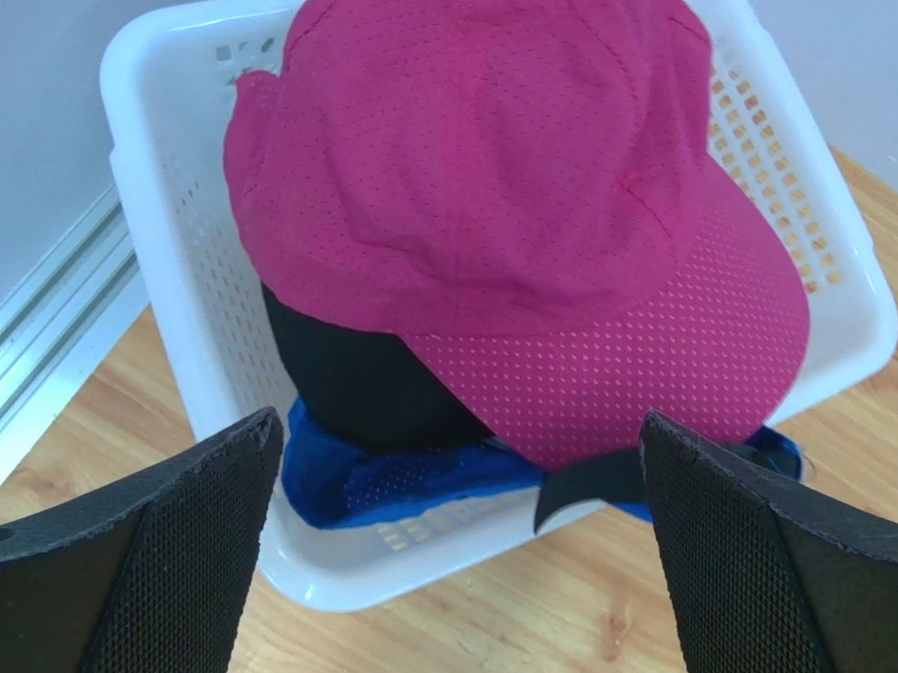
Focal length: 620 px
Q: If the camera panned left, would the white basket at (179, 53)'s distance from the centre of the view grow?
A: no
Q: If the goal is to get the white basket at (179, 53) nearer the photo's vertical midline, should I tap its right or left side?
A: left
